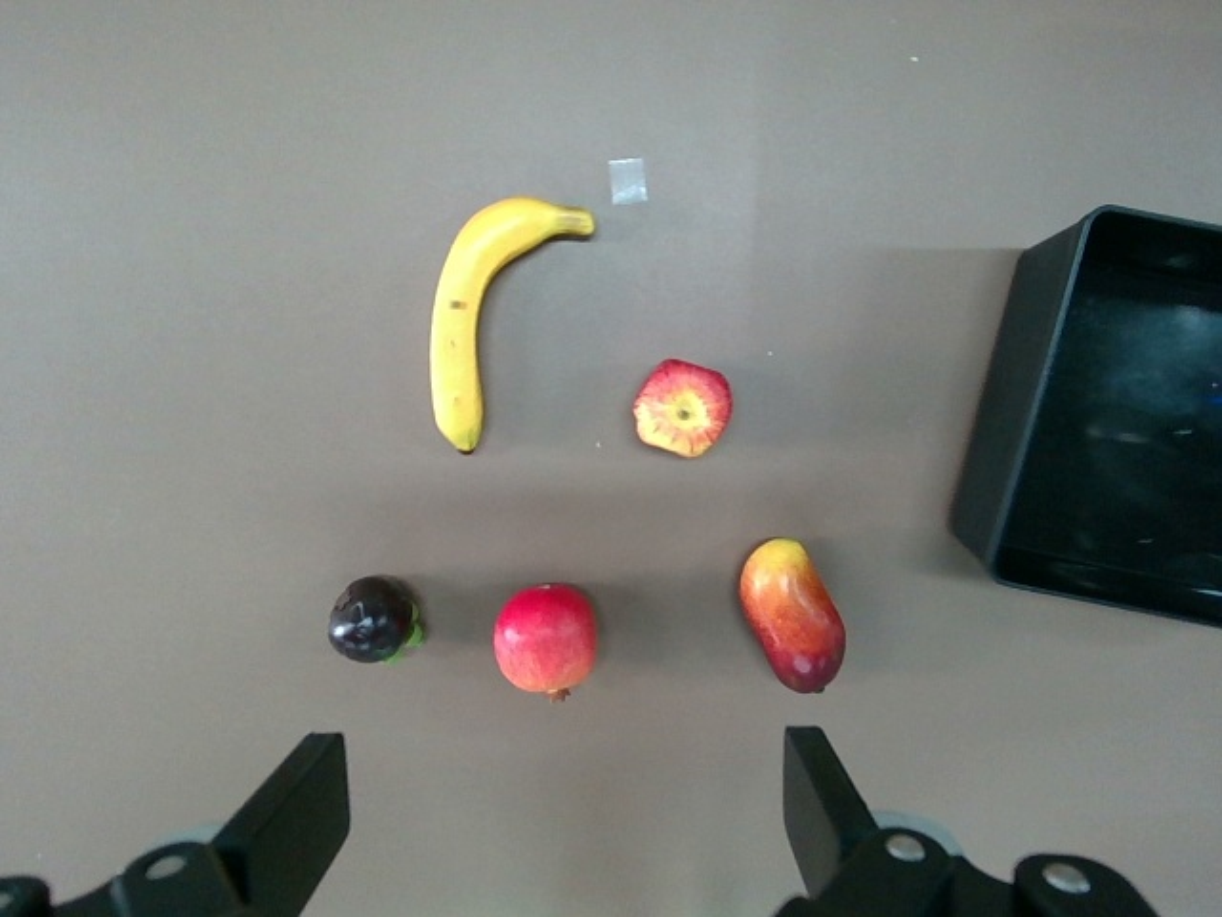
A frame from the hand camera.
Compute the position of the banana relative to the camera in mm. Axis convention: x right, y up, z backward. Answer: (-72, 161, -500)
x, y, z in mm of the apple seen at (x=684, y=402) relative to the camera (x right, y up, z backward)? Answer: (45, 43, -492)
